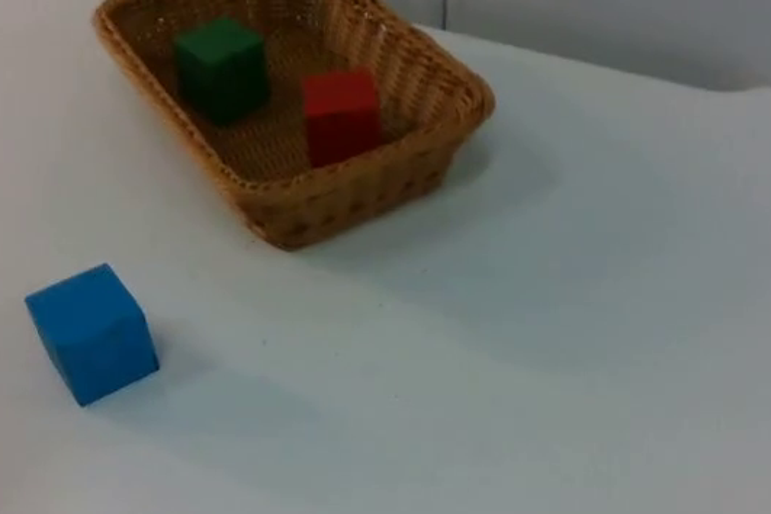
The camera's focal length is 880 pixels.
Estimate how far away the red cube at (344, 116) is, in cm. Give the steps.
Real span ≈ 4.9 cm
Edges: (305, 121), (380, 113)
Span in the image = √((380 - 305)² + (121 - 113)²) = 75 px
Depth = focal length × real span / span in the image = 880 × 4.9 / 75 = 57.5 cm
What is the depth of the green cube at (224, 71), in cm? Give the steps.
Real span ≈ 6.5 cm
Edges: (179, 78), (265, 66)
Span in the image = √((265 - 179)² + (78 - 66)²) = 87 px
Depth = focal length × real span / span in the image = 880 × 6.5 / 87 = 65.7 cm
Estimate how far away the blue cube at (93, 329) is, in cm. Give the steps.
Real span ≈ 6.6 cm
Edges: (69, 279), (121, 386)
Span in the image = √((121 - 69)² + (386 - 279)²) = 119 px
Depth = focal length × real span / span in the image = 880 × 6.6 / 119 = 48.8 cm
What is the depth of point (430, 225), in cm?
59.8
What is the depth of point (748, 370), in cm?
50.7
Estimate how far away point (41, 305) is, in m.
0.487
